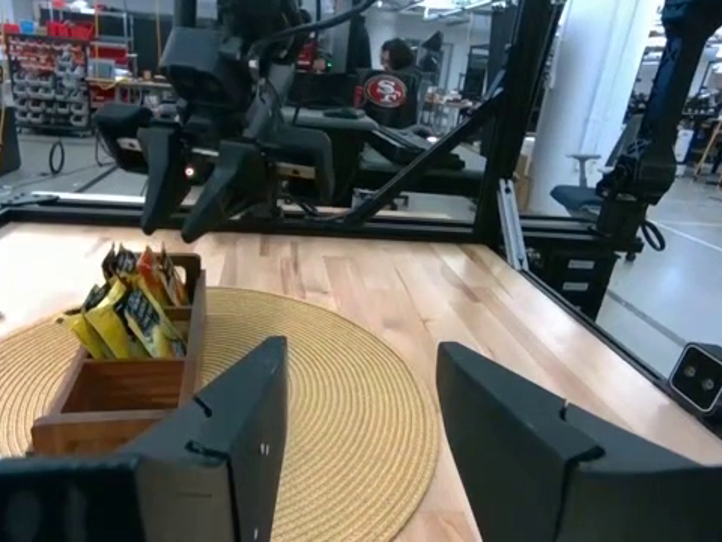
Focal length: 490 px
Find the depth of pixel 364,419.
~330 millimeters
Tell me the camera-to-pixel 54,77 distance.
~3409 millimeters
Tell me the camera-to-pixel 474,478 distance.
~88 millimeters
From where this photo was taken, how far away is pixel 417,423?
~335 millimeters
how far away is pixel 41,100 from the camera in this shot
~3468 millimeters
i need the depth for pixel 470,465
~90 millimeters
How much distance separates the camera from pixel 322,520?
~253 millimeters
